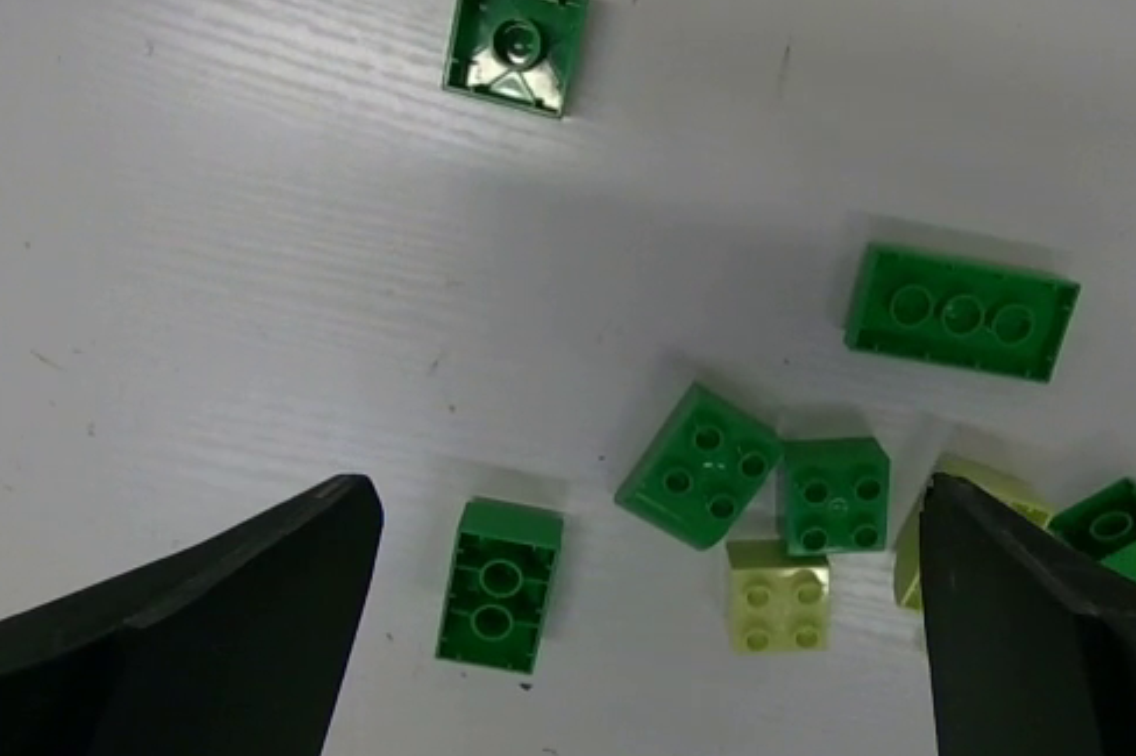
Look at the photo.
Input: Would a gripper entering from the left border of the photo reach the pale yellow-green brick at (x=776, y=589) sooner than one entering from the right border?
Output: no
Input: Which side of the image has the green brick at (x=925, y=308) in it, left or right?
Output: right
